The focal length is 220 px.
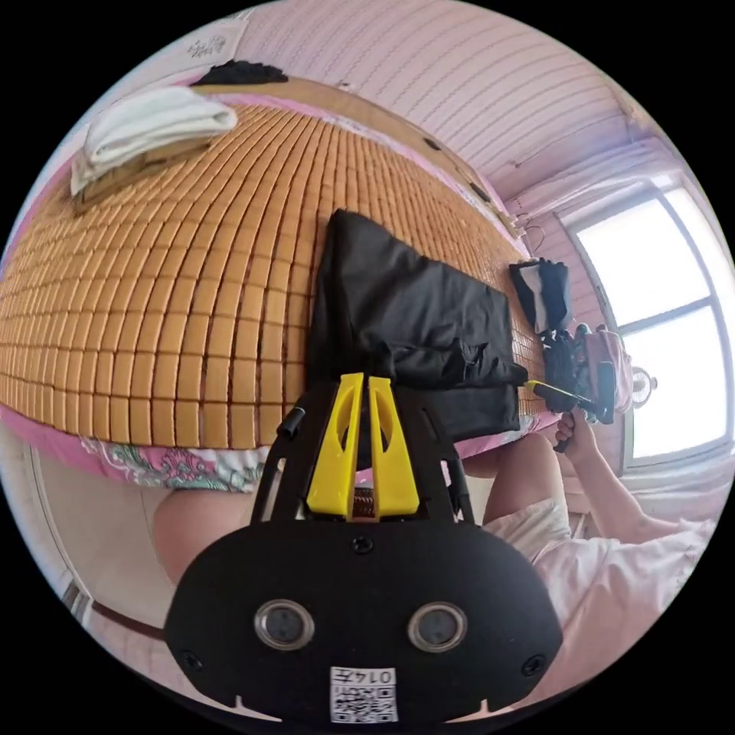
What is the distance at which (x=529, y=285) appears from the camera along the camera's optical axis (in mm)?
603

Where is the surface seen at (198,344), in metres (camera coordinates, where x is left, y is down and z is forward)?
(0.157, -0.028, 0.159)

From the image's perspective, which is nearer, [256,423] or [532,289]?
[256,423]

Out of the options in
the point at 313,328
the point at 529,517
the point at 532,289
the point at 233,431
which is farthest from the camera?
the point at 532,289

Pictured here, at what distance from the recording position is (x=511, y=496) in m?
0.386

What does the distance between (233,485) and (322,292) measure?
0.225m

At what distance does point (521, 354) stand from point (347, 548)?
669 mm

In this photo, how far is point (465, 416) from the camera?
1.062ft

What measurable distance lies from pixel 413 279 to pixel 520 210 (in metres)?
2.138

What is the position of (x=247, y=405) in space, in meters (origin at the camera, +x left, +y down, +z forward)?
(0.110, 0.027, 0.174)

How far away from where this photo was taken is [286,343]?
0.208 m

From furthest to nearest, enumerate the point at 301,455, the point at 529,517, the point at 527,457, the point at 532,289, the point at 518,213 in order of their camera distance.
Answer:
the point at 518,213 → the point at 532,289 → the point at 527,457 → the point at 529,517 → the point at 301,455

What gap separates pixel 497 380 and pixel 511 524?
285mm

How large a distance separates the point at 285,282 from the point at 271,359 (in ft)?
0.300

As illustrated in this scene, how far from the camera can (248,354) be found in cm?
18.3

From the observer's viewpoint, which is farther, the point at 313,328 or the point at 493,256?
the point at 493,256

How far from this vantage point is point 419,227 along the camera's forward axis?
404 millimetres

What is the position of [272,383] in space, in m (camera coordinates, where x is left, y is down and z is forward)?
(0.092, 0.008, 0.191)

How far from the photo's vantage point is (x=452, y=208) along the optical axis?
54.5 centimetres

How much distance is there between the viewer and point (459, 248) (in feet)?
1.566

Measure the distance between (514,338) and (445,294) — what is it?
32.7 cm

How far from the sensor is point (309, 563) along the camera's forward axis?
4.0 cm

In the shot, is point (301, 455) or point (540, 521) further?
point (540, 521)
